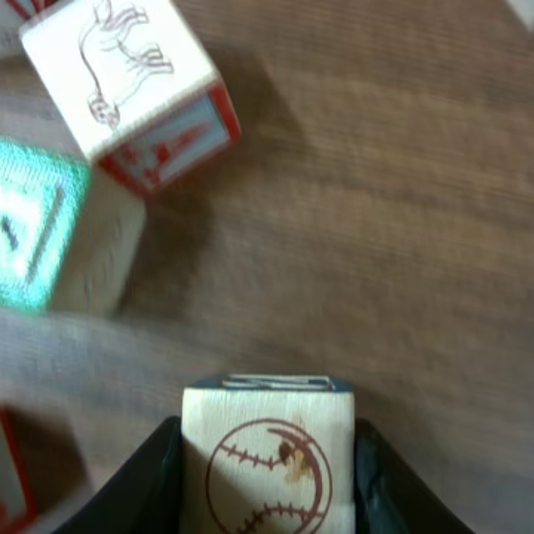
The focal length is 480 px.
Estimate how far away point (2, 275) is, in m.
0.09
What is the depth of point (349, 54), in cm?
12.0
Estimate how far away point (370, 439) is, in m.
0.08
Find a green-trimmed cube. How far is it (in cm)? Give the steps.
Location: (31, 223)
Edges: (6, 304), (54, 155)
Size in pixels = √((54 − 6)² + (304 − 155)²) = 157 px
True size ≈ 2.9 cm
Depth = focal length × true size ÷ size in pixels = 480 × 2.9 ÷ 157 = 8.9 cm
